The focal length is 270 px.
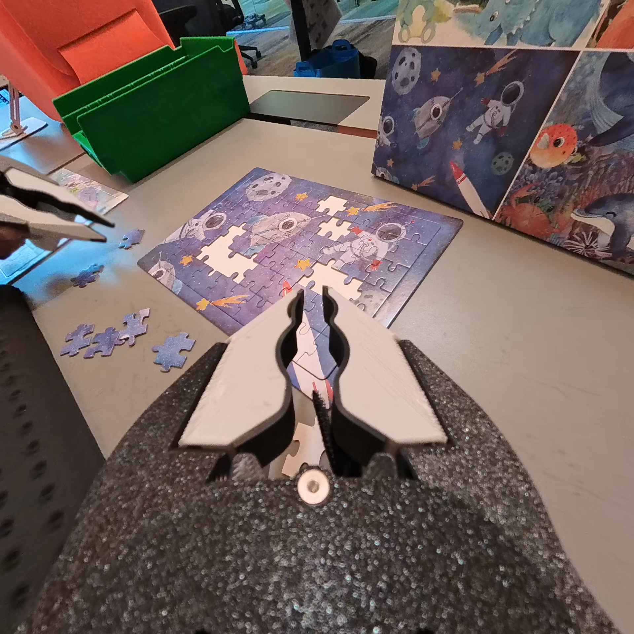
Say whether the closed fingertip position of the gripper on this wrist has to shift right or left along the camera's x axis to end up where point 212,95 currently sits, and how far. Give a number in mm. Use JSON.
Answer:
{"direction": "left", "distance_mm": 179}

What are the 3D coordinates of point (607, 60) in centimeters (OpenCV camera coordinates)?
(17.3, -15.2, 15.8)

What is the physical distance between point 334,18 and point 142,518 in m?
3.17

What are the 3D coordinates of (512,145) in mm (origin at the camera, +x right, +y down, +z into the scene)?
(153, -134, 207)

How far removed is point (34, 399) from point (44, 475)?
7.5cm

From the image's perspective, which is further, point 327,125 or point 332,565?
point 327,125

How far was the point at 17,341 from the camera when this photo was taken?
0.877 feet

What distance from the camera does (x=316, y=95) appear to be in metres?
0.50

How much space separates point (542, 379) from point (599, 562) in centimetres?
8.6

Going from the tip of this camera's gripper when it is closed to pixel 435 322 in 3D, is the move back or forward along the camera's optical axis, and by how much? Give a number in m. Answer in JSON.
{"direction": "forward", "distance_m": 0.050}

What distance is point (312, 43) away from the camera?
6.970 ft

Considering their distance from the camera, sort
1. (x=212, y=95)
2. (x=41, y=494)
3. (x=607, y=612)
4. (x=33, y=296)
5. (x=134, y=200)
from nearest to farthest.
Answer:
1. (x=607, y=612)
2. (x=41, y=494)
3. (x=33, y=296)
4. (x=134, y=200)
5. (x=212, y=95)

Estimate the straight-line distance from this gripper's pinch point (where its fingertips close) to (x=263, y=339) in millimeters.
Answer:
64

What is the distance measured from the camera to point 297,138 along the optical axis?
0.42m

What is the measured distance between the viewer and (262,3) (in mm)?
4698

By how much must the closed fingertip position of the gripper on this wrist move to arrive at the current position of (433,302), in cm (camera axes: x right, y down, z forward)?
(9.3, 0.4, 6.0)

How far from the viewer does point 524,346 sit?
17.9cm

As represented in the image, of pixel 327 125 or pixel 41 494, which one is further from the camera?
pixel 327 125

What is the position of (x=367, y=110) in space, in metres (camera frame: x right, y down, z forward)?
(0.080, -0.327, 0.421)

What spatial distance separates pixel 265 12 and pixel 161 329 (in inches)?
260.68

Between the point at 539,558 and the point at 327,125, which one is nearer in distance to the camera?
the point at 539,558

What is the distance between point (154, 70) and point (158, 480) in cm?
77.9

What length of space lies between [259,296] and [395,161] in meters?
0.21

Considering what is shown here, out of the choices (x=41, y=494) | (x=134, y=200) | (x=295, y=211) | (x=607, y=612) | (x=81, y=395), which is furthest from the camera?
(x=134, y=200)

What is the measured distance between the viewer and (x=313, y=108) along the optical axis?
1.530 feet

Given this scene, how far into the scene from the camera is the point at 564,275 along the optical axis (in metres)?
0.20

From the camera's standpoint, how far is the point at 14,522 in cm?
16.4
